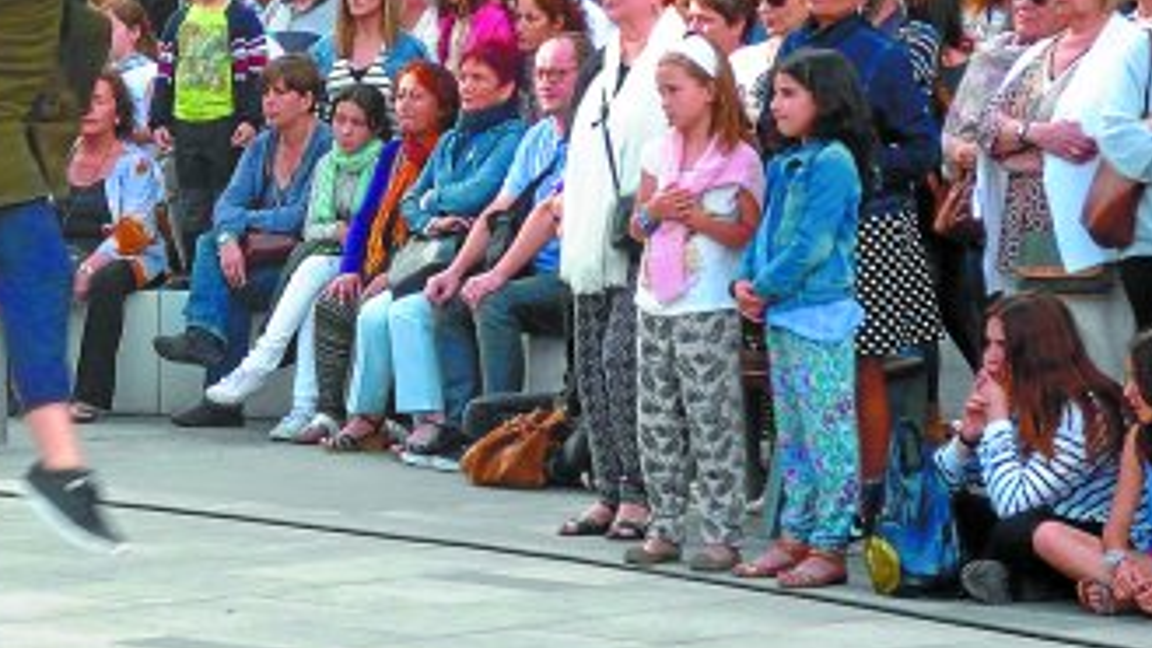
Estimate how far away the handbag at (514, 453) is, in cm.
1505.5
